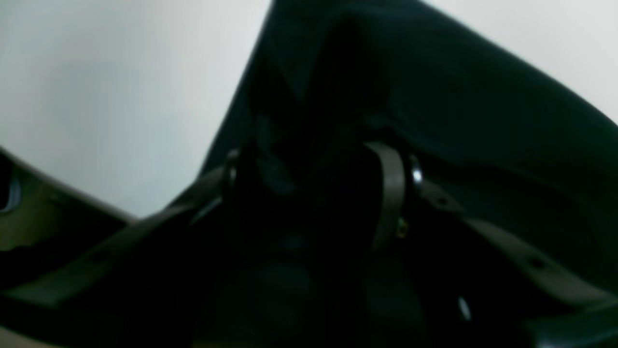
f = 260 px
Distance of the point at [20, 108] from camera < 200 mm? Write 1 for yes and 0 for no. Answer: 1
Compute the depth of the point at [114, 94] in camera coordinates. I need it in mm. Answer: 122
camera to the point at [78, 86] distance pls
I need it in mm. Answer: 120
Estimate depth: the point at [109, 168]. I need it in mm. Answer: 119
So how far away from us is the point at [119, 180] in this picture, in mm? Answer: 120
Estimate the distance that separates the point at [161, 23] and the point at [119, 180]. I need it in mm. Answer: 79
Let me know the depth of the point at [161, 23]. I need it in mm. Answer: 128
